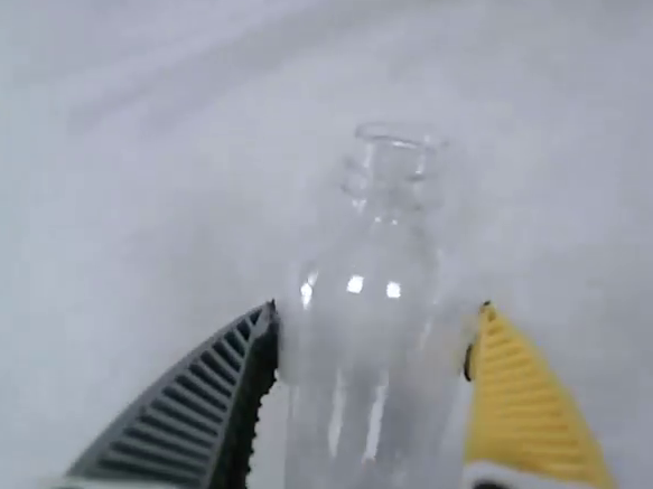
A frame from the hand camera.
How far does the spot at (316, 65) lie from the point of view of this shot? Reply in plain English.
Relative to the camera, the spot at (316, 65) sits at a depth of 0.118 m.
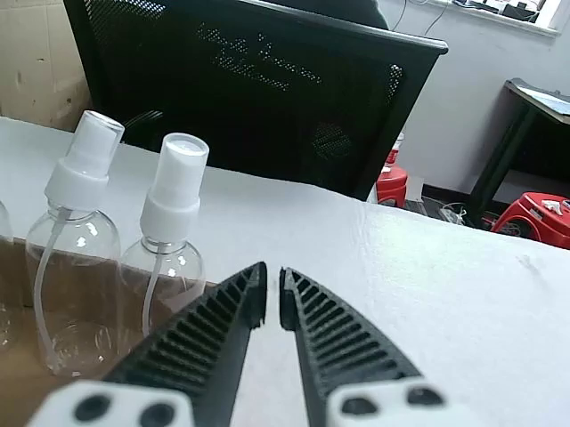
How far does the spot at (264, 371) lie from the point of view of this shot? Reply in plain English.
Relative to the camera, the spot at (264, 371) sits at a depth of 0.269 m.
